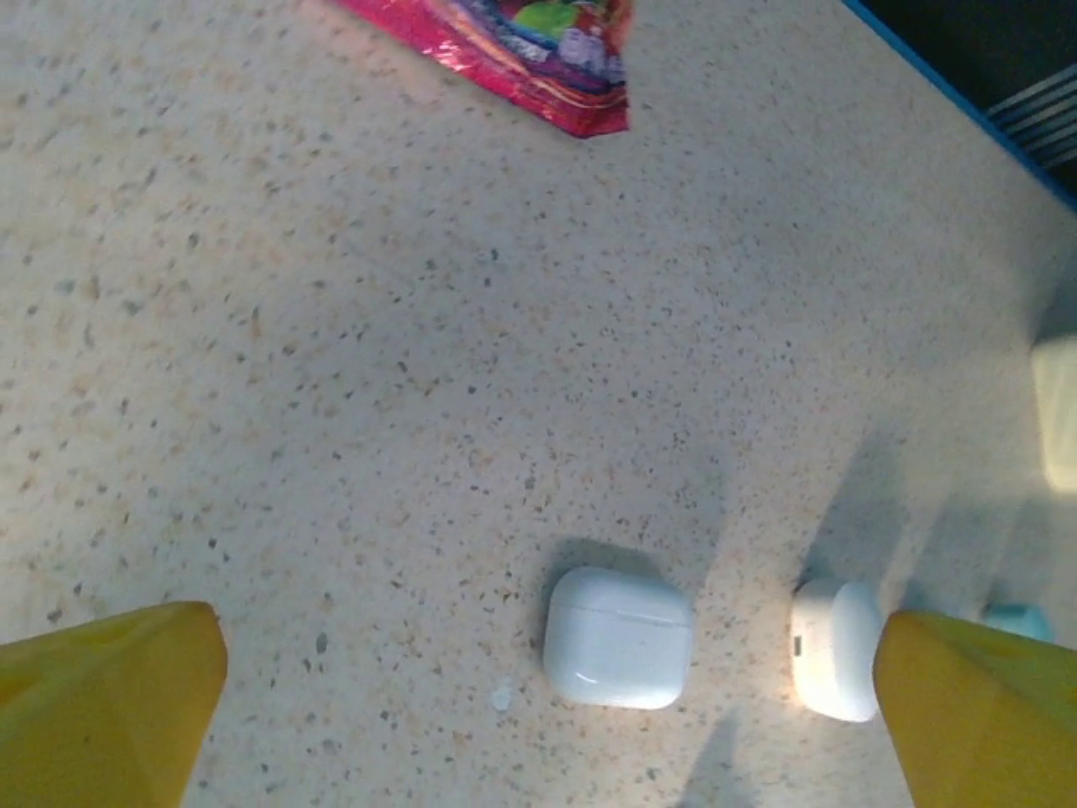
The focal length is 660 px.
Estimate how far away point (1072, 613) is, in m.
0.465
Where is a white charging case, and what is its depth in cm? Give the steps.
Location: (618, 630)
Opposite edges: (611, 704), (625, 574)
Size in the image = √((625 - 611)² + (704 - 574)²) = 131 px
Real size ≈ 4.3 cm
Distance from the camera = focal length · real size / size in the image = 660 · 4.3 / 131 = 21.7 cm
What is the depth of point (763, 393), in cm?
31.3
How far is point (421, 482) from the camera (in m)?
0.211
